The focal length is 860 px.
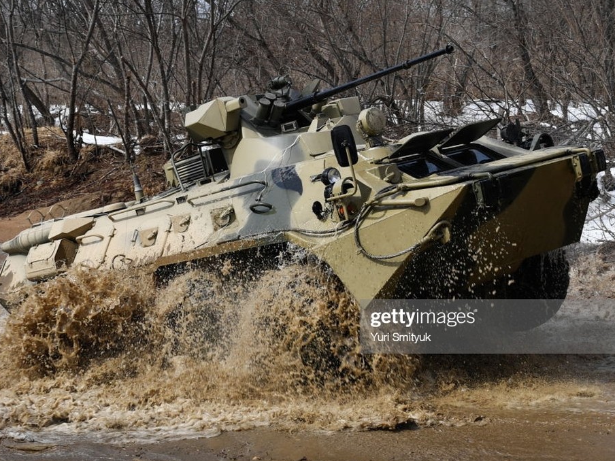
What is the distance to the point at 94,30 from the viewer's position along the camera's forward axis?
54.1ft

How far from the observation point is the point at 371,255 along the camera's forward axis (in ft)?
20.2

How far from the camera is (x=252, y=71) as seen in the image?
692 inches

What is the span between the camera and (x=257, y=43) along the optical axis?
1633 centimetres

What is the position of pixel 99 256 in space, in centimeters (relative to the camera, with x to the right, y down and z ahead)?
(-207, 26, 846)

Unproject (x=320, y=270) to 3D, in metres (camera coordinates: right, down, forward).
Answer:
(0.10, 0.31, 6.58)

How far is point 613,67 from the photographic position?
473 inches

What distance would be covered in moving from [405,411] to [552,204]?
188 centimetres

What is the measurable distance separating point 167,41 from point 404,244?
12379 mm

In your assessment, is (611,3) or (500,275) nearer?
(500,275)

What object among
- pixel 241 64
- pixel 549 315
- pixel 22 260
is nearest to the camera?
pixel 549 315

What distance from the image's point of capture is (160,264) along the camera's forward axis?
7.64 meters

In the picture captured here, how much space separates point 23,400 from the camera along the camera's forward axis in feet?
23.7

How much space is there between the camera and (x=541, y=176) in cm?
620

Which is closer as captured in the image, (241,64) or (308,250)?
(308,250)

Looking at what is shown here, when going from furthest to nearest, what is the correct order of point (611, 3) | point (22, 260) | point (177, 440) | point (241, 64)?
1. point (241, 64)
2. point (611, 3)
3. point (22, 260)
4. point (177, 440)

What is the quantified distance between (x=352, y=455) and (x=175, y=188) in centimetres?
448

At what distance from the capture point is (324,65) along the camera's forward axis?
1542 centimetres

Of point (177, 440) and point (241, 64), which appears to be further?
point (241, 64)

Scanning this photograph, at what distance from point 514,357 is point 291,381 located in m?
2.02

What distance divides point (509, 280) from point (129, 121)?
13.8m

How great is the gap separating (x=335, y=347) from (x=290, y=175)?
1.51 metres

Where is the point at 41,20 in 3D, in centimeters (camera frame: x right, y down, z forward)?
(-624, -492, 1994)
